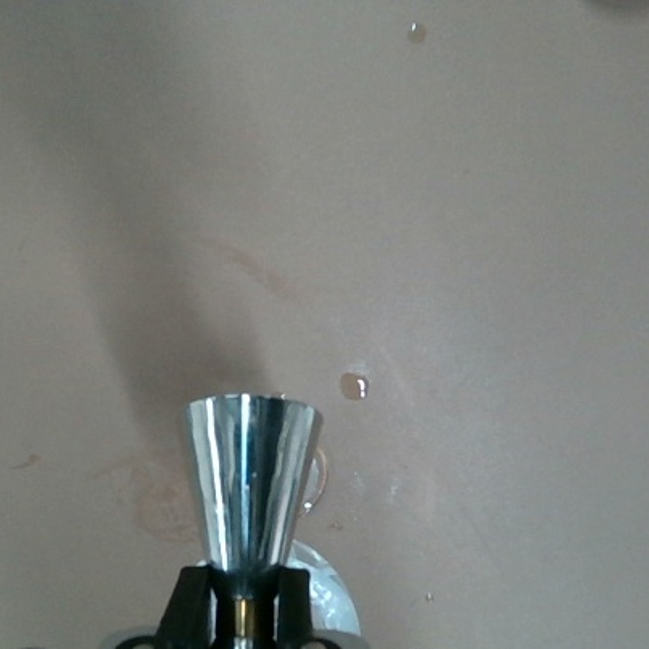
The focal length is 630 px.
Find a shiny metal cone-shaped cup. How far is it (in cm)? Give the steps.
Position in the image: (253, 443)
Endpoints: (254, 396), (254, 595)
Size in pixels = 595 - 396 = 199 px
Physical size ≈ 4.6 cm
Depth = focal length · physical size / size in pixels = 630 · 4.6 / 199 = 14.6 cm
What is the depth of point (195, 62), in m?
0.297
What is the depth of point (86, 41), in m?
0.295
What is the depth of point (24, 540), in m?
0.392
